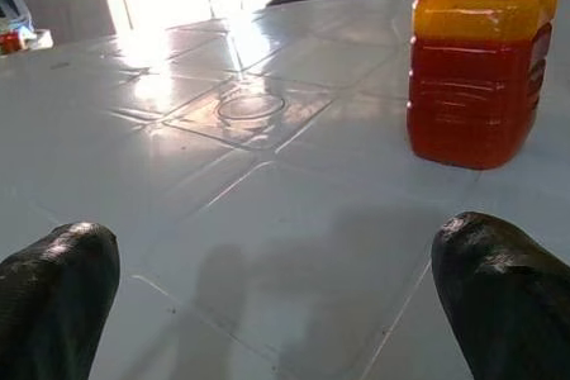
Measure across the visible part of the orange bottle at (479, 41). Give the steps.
True size ≈ 5.9 cm
Edges: (415, 37), (549, 46)
Size in the image = sqrt((549 - 415)^2 + (46 - 37)^2) = 134 px
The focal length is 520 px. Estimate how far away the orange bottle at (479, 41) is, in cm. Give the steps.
Depth = focal length * true size / size in the image = 520 * 5.9 / 134 = 22.9 cm
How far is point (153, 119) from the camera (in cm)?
39.2
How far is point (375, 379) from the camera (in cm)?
16.2
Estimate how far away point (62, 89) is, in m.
0.507
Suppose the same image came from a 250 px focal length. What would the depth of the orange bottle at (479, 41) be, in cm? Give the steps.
Depth = focal length * true size / size in the image = 250 * 5.9 / 134 = 11.0 cm
